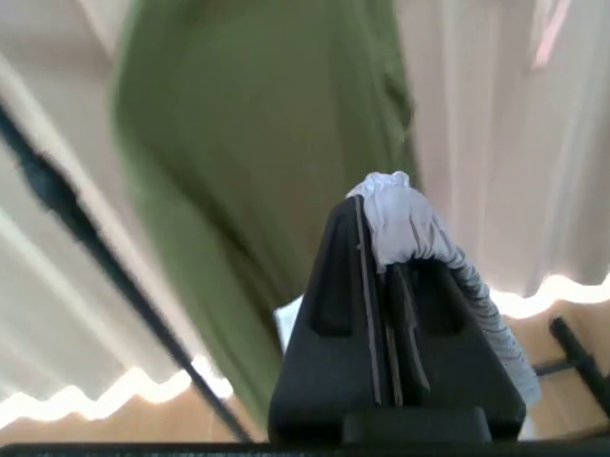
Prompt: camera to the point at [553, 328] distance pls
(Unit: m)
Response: 1.003

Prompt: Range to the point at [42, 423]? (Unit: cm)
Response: 123.2

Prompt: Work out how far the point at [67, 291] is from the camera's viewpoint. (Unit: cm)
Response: 94.2

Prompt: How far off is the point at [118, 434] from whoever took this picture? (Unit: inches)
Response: 45.0

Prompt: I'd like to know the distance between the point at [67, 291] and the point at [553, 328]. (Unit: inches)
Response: 44.9

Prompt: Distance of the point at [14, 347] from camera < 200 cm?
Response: yes

